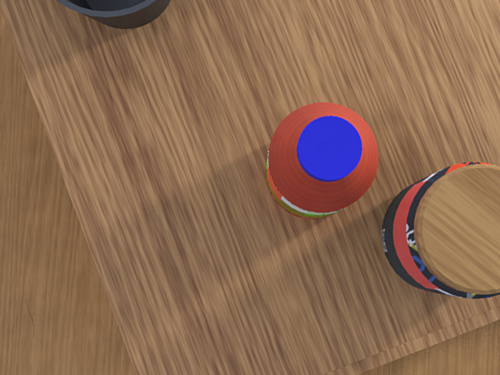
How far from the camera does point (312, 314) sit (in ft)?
2.03

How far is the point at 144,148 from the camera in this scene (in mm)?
625

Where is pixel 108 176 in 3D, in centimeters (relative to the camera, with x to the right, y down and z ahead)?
(-8.4, -0.7, 62.3)

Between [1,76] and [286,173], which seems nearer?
[286,173]

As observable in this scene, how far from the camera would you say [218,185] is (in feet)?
2.04

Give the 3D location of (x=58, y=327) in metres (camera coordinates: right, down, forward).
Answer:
(-0.167, 0.122, 0.913)

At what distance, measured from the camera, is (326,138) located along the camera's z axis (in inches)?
19.17

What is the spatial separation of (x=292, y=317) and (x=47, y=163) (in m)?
0.38

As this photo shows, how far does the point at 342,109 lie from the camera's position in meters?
0.53

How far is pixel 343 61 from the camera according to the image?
0.63m

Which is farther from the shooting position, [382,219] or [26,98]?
[26,98]

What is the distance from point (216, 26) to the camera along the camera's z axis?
2.066 ft

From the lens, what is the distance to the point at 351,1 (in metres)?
0.63

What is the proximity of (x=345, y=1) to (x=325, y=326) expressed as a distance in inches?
7.69

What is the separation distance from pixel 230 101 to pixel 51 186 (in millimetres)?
341

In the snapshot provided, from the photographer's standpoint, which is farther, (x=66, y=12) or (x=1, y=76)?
(x=1, y=76)

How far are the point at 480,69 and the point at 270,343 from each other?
0.676ft
